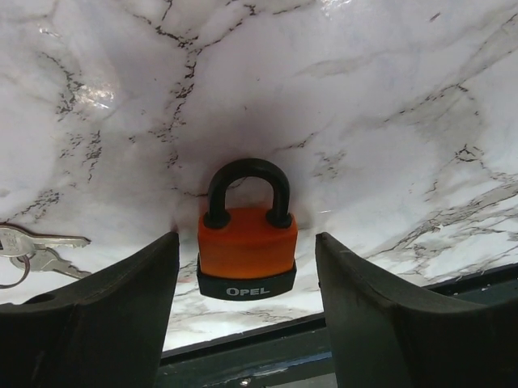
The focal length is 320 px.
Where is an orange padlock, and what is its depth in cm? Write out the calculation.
Location: (247, 242)
Edge pixels: (198, 228), (297, 230)
Apparent size = √((297 - 198)² + (230 - 228)²) = 99 px
True size ≈ 4.1 cm
Depth = focal length × true size / apparent size = 320 × 4.1 / 99 = 13.3 cm
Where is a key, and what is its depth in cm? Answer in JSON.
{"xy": [17, 242], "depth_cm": 13.8}
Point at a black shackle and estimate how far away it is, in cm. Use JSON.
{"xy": [216, 218], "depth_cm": 13.0}
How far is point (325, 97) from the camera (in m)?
0.107
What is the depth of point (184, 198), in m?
0.133
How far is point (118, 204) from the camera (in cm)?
13.0
